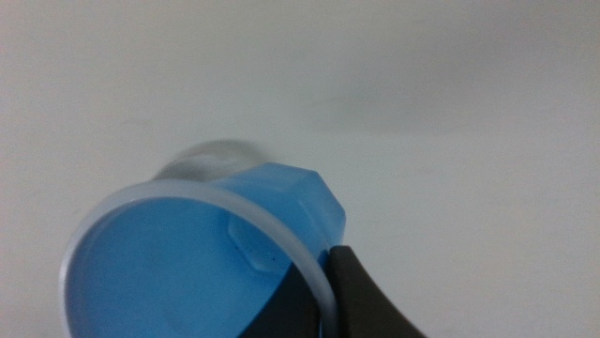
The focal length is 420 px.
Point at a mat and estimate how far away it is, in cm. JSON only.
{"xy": [211, 161], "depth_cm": 23.8}
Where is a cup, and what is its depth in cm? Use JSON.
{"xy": [202, 258], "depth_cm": 17.9}
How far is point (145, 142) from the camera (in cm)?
25.0
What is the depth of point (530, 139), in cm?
20.9
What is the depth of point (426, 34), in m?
0.22
